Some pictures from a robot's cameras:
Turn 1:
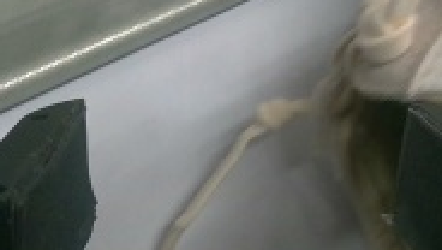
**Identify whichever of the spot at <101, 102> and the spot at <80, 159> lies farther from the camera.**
the spot at <101, 102>

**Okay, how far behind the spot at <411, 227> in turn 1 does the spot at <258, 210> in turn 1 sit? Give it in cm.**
5.2 cm

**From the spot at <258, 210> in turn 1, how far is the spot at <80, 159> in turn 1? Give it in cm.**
6.5 cm

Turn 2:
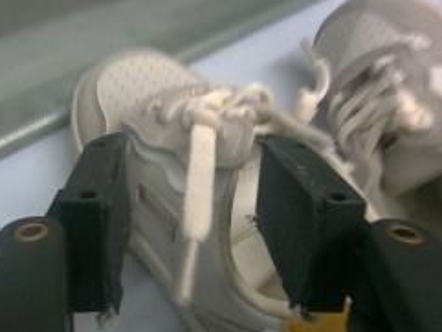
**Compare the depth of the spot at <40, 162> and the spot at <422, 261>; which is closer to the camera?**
the spot at <422, 261>

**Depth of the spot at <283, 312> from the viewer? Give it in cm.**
10.9 cm

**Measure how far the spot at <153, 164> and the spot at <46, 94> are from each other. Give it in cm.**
10.3 cm

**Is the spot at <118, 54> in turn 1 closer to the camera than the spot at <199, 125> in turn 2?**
no

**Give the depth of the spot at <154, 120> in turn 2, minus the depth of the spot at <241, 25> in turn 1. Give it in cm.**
-5.5 cm

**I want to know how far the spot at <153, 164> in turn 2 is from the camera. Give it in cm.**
12.9 cm

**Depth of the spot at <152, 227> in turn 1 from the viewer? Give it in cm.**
13.7 cm

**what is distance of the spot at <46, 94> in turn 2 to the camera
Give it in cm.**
19.7 cm

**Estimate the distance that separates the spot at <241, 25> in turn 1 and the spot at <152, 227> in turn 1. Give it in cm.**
8.1 cm

